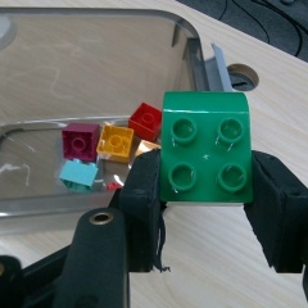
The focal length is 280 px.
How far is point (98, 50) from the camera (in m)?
0.25
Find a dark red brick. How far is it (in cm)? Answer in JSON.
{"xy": [80, 140], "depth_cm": 29.1}
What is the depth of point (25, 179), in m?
0.29
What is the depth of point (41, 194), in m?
0.28
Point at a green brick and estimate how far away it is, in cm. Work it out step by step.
Position in the image: (205, 148)
Endpoints: (206, 91), (206, 203)
Size in the image = 203 - 91 = 112 px
Physical size ≈ 4.2 cm
Depth = focal length · physical size / size in the image = 280 · 4.2 / 112 = 10.5 cm
